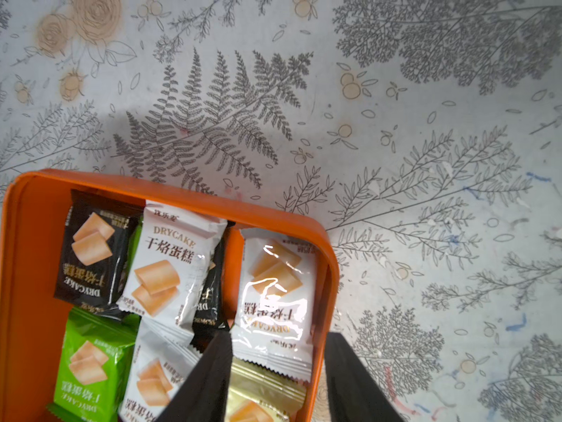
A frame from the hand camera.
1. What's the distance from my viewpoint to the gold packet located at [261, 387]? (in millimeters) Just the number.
137
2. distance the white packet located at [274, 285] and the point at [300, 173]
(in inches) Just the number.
2.8
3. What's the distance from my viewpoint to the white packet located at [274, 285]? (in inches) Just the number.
5.2
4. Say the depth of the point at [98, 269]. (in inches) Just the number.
5.9
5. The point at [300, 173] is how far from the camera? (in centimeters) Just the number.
16.2
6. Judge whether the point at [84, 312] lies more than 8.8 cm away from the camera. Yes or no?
Yes.
